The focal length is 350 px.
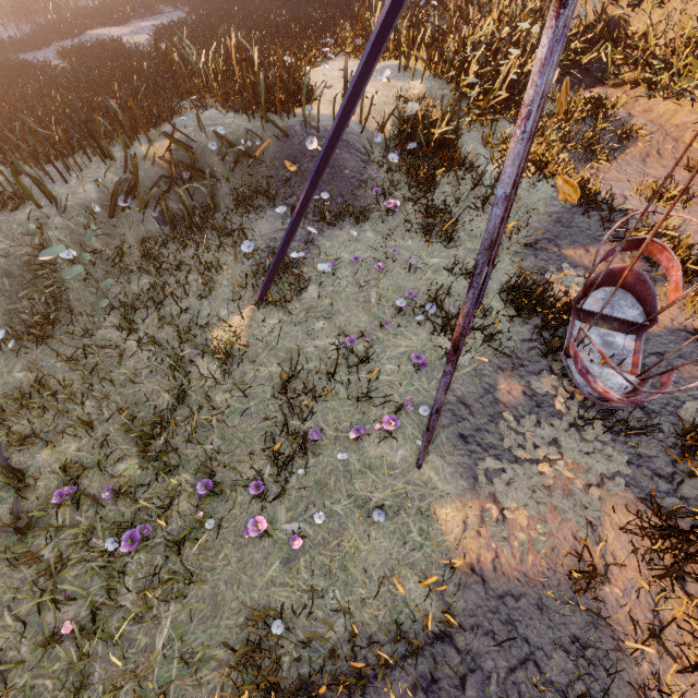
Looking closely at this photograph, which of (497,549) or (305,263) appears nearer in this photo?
(497,549)

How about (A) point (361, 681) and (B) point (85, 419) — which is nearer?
(A) point (361, 681)

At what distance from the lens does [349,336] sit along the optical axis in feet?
17.6

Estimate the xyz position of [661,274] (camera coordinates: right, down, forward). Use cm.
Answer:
(524, -125, 586)

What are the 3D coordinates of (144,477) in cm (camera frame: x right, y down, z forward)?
(-252, 158, 430)

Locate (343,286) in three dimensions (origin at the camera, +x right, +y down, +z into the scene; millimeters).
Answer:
(-107, -1117, 6219)

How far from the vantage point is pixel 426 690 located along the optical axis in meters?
2.81

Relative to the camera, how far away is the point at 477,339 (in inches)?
209

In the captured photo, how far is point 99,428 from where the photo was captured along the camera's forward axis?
4.76 metres

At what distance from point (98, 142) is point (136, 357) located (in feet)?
16.6

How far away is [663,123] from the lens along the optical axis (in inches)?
349

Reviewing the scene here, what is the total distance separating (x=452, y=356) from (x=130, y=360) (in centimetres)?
496

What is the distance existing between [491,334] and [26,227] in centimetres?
791

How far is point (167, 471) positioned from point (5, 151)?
861 centimetres

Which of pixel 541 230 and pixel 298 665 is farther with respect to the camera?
pixel 541 230

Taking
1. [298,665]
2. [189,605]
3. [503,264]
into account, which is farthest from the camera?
[503,264]

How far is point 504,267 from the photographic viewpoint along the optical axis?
20.6ft

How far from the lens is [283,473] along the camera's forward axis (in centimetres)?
422

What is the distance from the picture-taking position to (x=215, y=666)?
10.4ft

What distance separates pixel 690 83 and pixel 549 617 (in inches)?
473

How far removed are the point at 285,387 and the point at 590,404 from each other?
13.6 ft

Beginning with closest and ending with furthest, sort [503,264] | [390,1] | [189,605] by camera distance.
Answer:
[390,1] → [189,605] → [503,264]

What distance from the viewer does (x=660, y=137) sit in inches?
345
